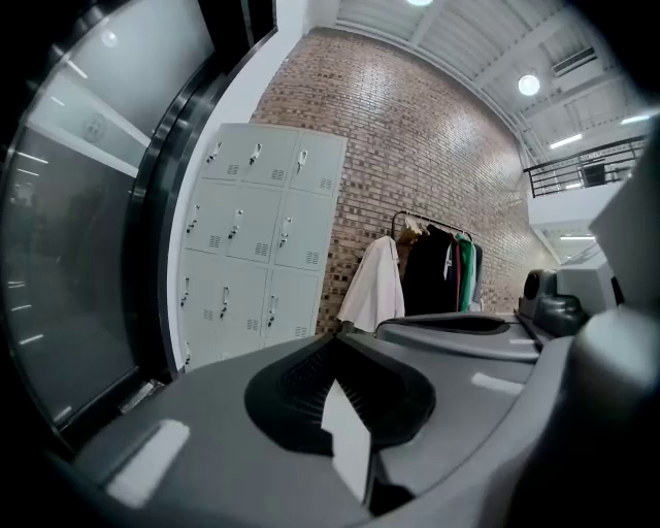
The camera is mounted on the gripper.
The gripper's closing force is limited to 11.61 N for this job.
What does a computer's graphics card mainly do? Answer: It mainly does the calculations needed to produce the images shown on the screen.
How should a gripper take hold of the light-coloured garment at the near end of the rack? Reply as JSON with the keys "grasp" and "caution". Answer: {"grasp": "pinch the hanger near its hook, or the fabric close to the shoulder", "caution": "lift it clear of the rail before pulling, so the cloth doesn't snag or stretch"}
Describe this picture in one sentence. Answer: A wide-angle view over a smooth grey machine body shows pale metal lockers and a rack of hanging clothes against a brick wall, with a dark glass panel on the left.
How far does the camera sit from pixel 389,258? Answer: 106.2 centimeters.
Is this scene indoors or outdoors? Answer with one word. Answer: Indoors
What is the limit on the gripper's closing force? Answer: The closing force is limited to 11.61 N.
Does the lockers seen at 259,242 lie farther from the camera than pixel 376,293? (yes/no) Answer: No.
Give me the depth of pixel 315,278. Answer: 86.8 centimeters.
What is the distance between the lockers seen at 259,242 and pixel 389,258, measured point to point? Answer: 85.0 centimeters.
